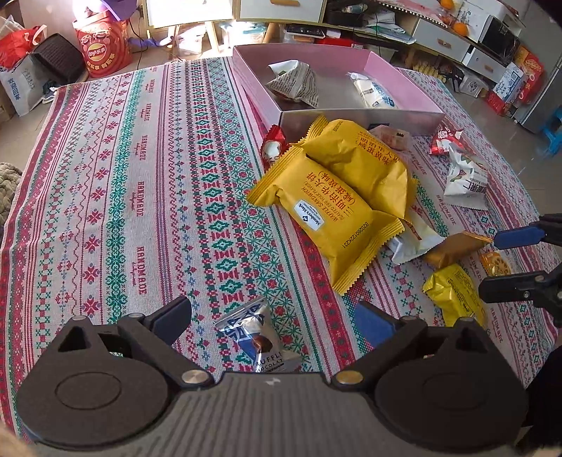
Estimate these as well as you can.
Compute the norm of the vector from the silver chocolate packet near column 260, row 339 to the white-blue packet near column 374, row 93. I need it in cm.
That's roughly 34.8 centimetres.

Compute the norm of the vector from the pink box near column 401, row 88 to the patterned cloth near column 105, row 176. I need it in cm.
That's roughly 43.7 centimetres.

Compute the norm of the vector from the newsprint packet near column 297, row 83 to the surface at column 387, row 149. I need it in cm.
That's roughly 15.9 centimetres.

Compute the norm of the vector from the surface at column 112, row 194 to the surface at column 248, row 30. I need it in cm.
That's roughly 116.7 centimetres.

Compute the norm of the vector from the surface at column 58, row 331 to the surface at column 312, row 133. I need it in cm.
That's roughly 27.3 centimetres.

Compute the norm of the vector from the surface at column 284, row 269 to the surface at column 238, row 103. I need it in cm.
That's roughly 22.4 centimetres.

